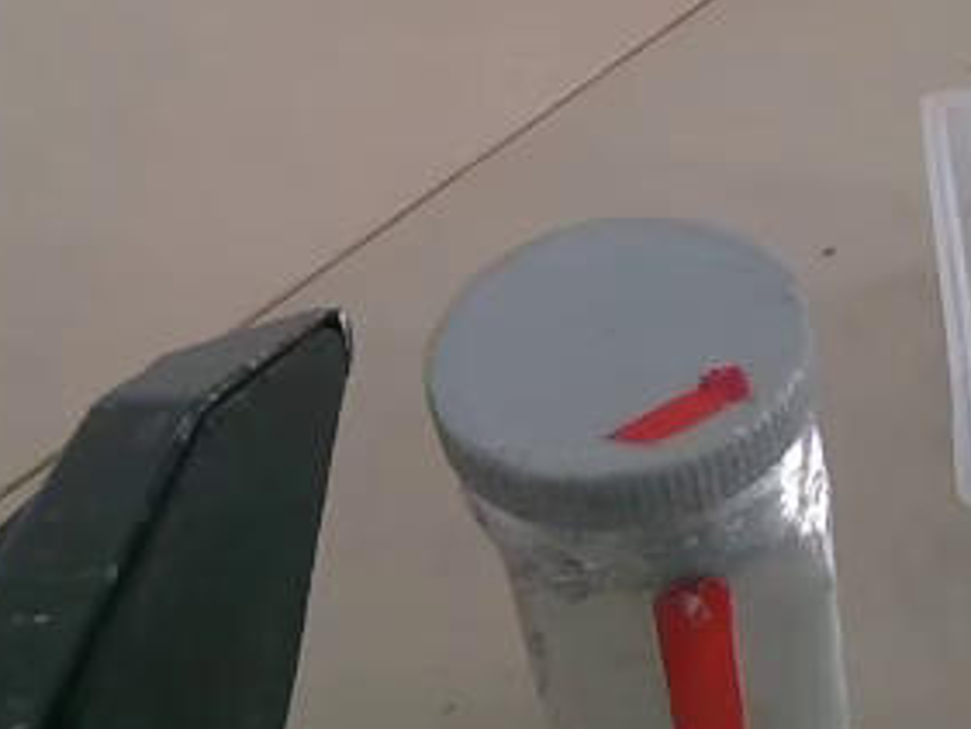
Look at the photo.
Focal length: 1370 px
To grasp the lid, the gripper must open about 4.6 centimeters.
